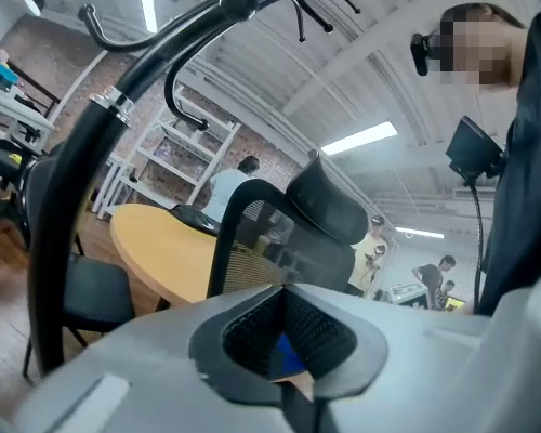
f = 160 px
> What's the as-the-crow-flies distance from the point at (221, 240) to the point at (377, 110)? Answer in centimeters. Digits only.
257.0
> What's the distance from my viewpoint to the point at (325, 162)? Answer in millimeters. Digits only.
3042
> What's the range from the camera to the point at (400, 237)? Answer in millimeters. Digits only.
3844
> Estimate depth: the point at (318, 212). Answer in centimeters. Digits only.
43.0
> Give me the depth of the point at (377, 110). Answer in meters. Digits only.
1.717
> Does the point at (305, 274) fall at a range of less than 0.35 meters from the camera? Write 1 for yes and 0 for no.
0
